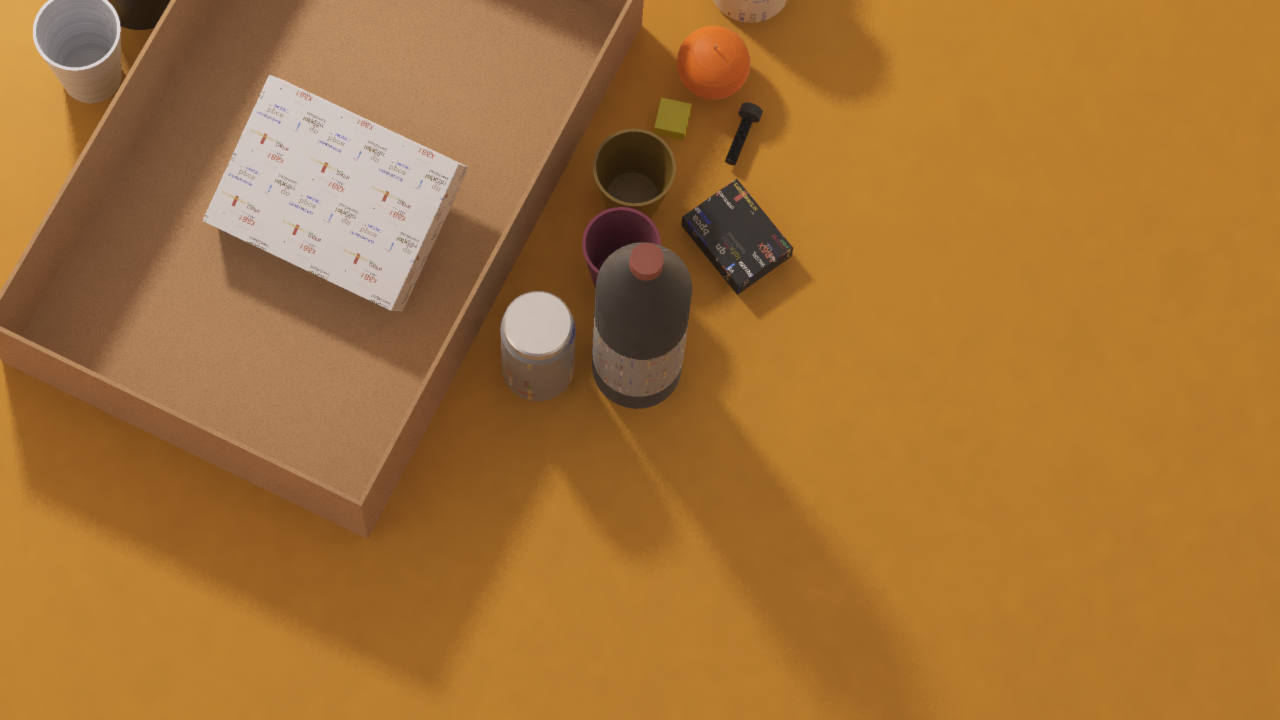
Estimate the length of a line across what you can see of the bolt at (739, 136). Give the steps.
True size ~ 6.5 cm
Endpoints: (728, 163), (754, 104)
Apparent size = sqrt((754 - 728)**2 + (163 - 104)**2) = 64 px
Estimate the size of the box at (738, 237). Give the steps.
True size ~ 9.5 cm
Endpoints: (707, 199), (766, 273)
Apparent size = sqrt((766 - 707)**2 + (273 - 199)**2) = 95 px
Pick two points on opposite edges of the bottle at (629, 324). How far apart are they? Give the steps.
True size ~ 8.4 cm
Endpoints: (594, 321), (686, 329)
Apparent size = sqrt((686 - 594)**2 + (329 - 321)**2) = 92 px
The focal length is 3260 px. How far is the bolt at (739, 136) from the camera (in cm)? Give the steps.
Depth = focal length * true size / apparent size = 3260 * 6.5 / 64 = 331.1 cm
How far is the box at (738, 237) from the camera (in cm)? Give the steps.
Depth = focal length * true size / apparent size = 3260 * 9.5 / 95 = 326.0 cm
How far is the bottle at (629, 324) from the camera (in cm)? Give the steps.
Depth = focal length * true size / apparent size = 3260 * 8.4 / 92 = 297.7 cm
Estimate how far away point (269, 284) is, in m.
3.202
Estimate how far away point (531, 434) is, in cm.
316.6
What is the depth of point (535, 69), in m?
3.281
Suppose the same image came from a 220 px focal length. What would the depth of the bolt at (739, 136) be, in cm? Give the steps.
Depth = focal length * true size / apparent size = 220 * 6.5 / 64 = 22.3 cm
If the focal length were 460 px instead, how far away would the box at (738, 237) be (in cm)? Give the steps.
Depth = focal length * true size / apparent size = 460 * 9.5 / 95 = 46.0 cm
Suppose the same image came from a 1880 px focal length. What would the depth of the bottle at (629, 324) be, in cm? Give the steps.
Depth = focal length * true size / apparent size = 1880 * 8.4 / 92 = 171.7 cm
